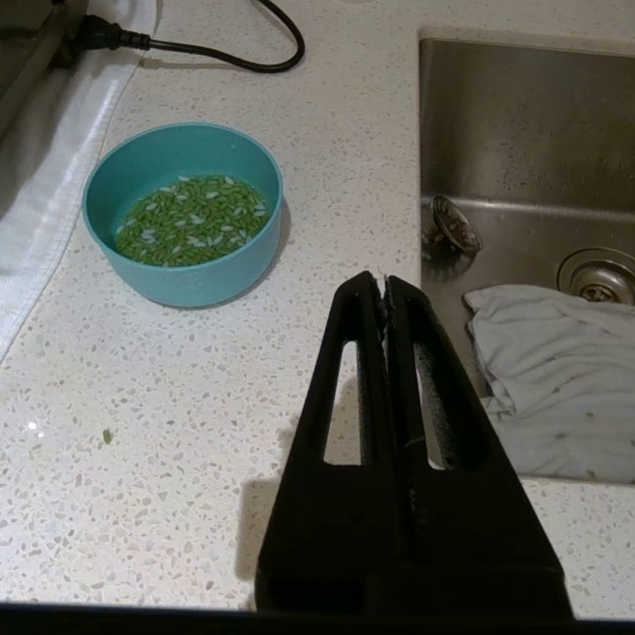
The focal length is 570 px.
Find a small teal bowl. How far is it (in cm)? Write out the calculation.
Location: (173, 151)
Edge pixels: (182, 123), (182, 307)
Span in the image = 307 - 123 = 184 px
Real span ≈ 11.4 cm
Distance = focal length × real span / span in the image = 570 × 11.4 / 184 = 35.3 cm
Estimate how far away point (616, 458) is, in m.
0.54
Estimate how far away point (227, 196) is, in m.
0.37
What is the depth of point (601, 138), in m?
0.57
